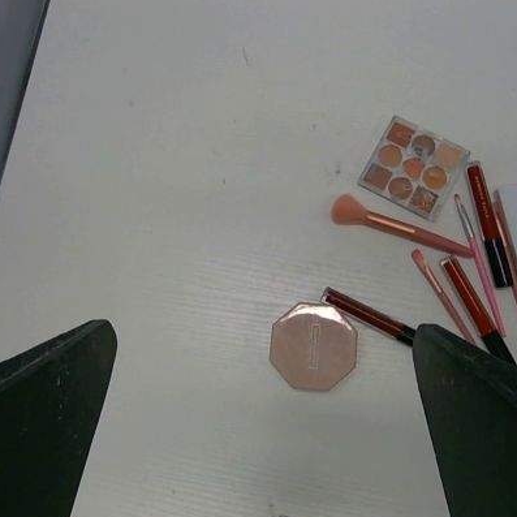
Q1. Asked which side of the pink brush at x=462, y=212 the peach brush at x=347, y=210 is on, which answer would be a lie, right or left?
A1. Right.

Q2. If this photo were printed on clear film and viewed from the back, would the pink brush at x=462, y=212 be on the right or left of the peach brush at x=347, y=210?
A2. Left.

